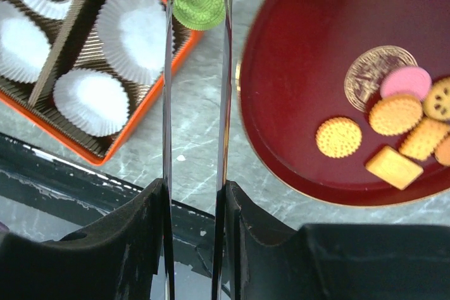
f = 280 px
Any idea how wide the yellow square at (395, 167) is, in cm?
Approximately 3.6 cm.

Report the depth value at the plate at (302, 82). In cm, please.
Approximately 30.2 cm.

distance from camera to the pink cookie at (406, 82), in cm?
Approximately 27.8 cm.

